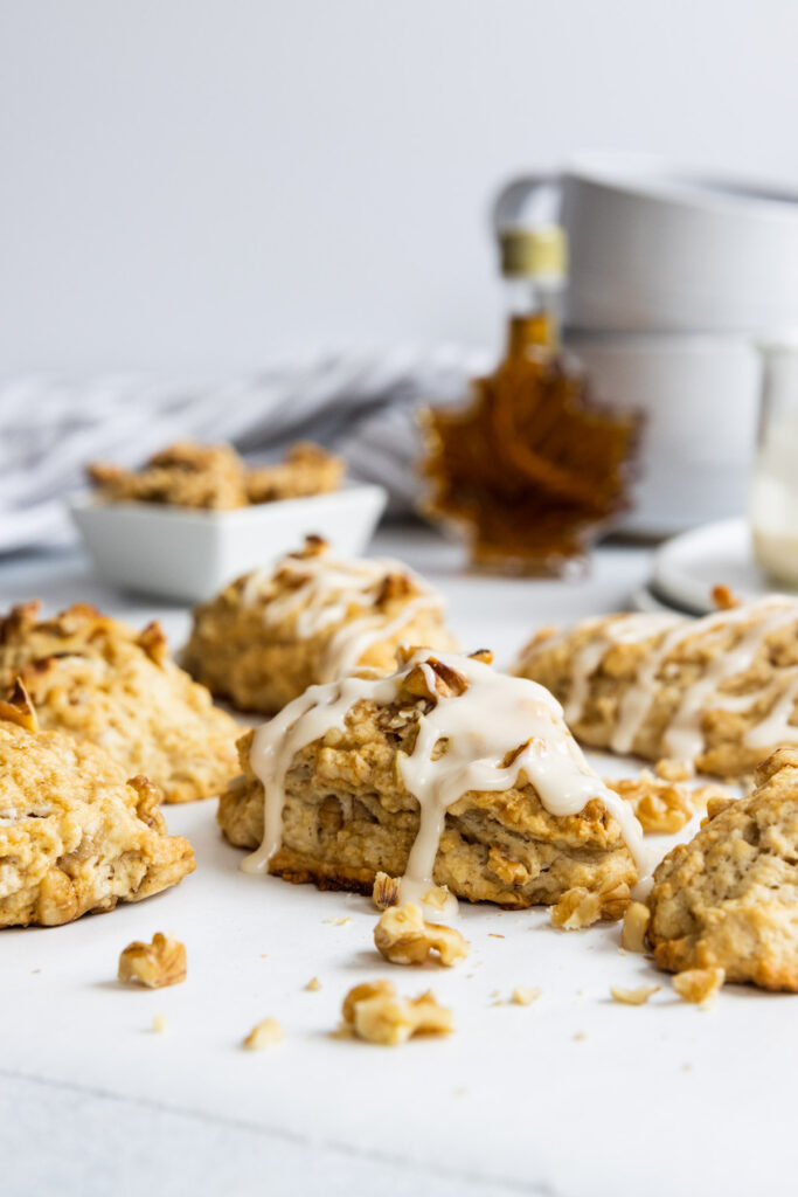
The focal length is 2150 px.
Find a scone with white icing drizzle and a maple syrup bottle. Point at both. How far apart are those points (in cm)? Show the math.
Scone with white icing drizzle: pixel (431, 789), depth: about 53.5 cm
Maple syrup bottle: pixel (529, 436), depth: about 88.2 cm
Difference in the image plane: about 12.3 cm
Depth difference = 88.2 - 53.5 = 34.7 cm
Total distance = sqrt(difference in the image plane^2 + depth difference^2) = sqrt(12.3^2 + 34.7^2) = 36.8 cm
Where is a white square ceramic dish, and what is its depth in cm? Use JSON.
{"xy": [215, 538], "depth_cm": 79.3}
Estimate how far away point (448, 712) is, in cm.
54.2
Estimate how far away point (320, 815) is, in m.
0.550
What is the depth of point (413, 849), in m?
0.536
